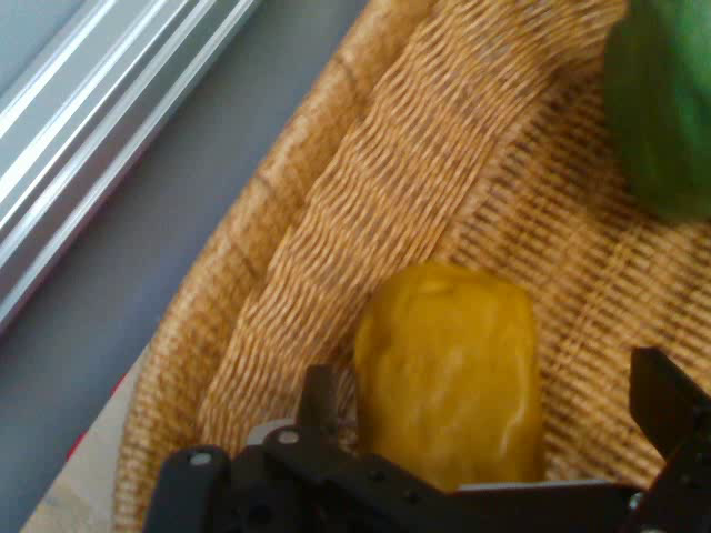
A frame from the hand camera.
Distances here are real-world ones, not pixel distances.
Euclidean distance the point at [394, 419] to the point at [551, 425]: 0.070 m.
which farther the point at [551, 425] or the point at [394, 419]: The point at [551, 425].
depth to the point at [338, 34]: 0.307 m.
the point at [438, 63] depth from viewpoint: 0.249 m.
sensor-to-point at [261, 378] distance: 0.221 m.
